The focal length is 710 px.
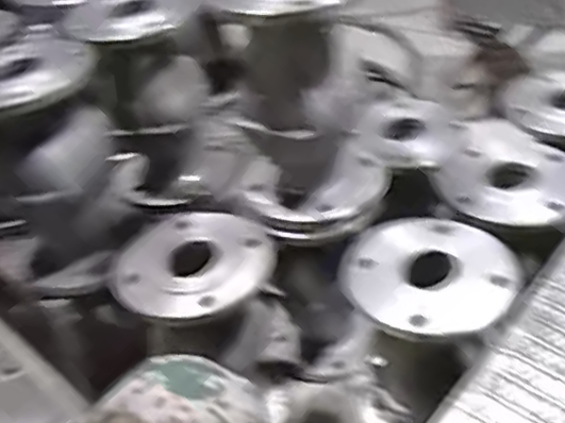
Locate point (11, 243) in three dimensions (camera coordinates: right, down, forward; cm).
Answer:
(-40.1, 4.8, 107.0)

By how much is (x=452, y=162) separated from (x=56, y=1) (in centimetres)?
56.5

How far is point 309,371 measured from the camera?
1022 millimetres

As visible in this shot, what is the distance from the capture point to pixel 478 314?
28.37 inches

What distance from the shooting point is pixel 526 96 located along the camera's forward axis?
3.424 feet

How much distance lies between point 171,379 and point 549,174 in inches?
22.63

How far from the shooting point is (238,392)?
48.5 cm

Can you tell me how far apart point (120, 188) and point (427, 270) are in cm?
55.2

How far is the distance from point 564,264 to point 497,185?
12.3 centimetres

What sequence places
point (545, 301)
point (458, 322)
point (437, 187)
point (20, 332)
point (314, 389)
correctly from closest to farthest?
point (458, 322)
point (545, 301)
point (437, 187)
point (314, 389)
point (20, 332)

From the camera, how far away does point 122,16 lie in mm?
935

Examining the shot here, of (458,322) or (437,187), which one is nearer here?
(458,322)

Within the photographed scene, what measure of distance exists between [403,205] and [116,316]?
477mm

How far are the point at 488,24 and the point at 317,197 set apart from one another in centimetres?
73.8

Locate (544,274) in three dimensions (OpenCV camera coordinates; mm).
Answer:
(316, 76, 853)

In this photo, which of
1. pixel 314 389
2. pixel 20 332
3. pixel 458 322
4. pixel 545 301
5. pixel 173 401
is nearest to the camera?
pixel 173 401

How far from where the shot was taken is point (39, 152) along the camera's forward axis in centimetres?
86.1

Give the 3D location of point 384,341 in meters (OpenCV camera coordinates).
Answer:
(0.117, 0.149, 0.816)

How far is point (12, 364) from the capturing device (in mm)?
1111

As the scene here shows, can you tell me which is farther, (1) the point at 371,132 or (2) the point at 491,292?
(1) the point at 371,132

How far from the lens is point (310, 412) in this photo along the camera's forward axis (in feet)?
3.384

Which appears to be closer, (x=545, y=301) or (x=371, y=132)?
(x=545, y=301)

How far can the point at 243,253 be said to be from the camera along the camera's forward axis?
85.4 centimetres
